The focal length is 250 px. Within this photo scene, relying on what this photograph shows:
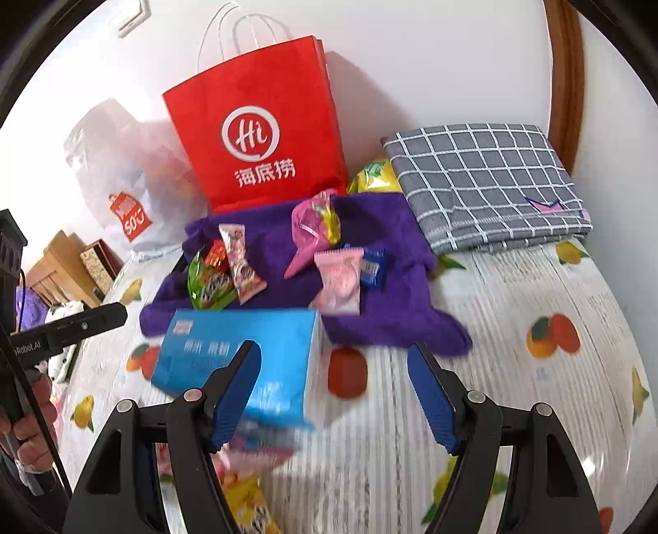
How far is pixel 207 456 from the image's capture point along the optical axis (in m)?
0.050

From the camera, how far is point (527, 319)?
0.691 ft

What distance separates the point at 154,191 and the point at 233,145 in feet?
0.513

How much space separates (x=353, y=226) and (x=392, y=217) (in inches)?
2.26

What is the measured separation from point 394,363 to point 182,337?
0.645 feet

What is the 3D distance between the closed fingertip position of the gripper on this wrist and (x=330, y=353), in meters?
0.108

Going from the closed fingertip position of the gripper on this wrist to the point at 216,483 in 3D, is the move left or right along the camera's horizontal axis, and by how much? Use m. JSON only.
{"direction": "left", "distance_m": 0.030}

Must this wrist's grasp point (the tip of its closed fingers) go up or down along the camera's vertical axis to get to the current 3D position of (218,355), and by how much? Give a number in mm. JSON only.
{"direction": "down", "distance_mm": 24}

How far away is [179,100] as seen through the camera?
239mm

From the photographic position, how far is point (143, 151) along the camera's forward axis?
0.283 meters

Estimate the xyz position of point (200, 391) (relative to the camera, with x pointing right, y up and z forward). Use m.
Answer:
(-0.045, -0.037, 0.070)

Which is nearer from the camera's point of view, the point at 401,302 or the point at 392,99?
the point at 401,302

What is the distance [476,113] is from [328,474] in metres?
0.563

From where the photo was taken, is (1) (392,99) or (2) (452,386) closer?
(2) (452,386)

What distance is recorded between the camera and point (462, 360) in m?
0.203

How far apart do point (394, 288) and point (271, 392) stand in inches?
6.60

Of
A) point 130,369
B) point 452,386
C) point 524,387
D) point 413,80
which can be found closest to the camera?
point 452,386

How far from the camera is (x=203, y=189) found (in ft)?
1.186

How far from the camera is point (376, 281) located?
26.9 cm

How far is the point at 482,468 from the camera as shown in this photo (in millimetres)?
42

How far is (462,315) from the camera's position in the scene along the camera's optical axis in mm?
234

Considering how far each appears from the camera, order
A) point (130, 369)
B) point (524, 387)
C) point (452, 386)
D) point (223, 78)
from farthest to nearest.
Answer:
point (130, 369) → point (223, 78) → point (524, 387) → point (452, 386)

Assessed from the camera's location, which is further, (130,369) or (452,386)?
(130,369)

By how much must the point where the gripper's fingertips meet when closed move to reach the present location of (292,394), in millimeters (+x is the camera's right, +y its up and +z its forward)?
(-29, -41, 27)

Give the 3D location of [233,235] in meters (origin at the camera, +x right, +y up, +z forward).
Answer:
(-0.140, 0.062, 0.330)

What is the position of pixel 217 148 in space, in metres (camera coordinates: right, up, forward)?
(-0.170, 0.191, 0.305)

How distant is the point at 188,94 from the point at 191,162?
0.113 m
